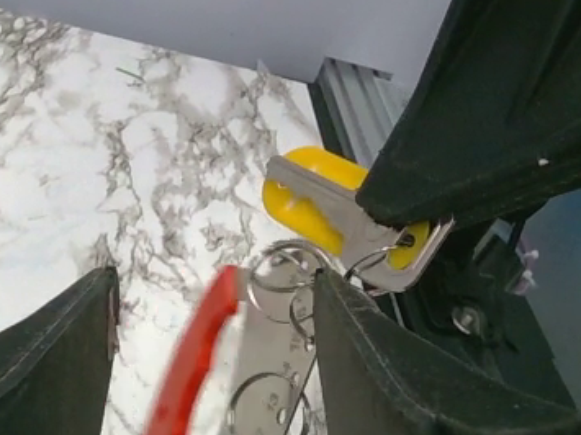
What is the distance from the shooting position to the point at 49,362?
9.0 centimetres

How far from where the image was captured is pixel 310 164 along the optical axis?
0.161 meters

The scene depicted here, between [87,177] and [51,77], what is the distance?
13.7 cm

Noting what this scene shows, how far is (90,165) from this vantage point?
507 mm

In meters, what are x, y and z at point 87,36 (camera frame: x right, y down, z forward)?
(-0.211, -0.188, 0.647)

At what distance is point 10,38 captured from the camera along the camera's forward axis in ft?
1.951

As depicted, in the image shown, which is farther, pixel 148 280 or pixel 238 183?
pixel 238 183

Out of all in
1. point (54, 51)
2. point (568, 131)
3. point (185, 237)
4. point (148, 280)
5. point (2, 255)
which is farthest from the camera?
point (54, 51)

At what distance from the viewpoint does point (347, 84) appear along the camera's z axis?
2.530 feet

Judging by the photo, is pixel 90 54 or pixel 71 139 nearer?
pixel 71 139

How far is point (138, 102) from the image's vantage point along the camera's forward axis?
59.4cm

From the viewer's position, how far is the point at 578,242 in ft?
2.273

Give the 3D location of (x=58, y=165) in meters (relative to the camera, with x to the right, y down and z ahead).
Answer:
(-0.184, -0.041, 0.493)

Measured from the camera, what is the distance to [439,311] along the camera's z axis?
52.1 centimetres

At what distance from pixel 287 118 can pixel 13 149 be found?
28.5 centimetres

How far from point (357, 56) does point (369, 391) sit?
74.4 cm

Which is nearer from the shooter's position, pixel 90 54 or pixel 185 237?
pixel 185 237

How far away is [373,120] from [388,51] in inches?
4.48

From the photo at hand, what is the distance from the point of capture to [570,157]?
12.7cm

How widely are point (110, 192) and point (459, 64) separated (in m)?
0.392

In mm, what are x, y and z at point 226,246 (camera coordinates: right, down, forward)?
(-50, 22, 499)

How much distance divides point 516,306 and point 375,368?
520 mm

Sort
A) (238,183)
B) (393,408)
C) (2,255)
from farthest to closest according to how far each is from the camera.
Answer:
(238,183), (2,255), (393,408)
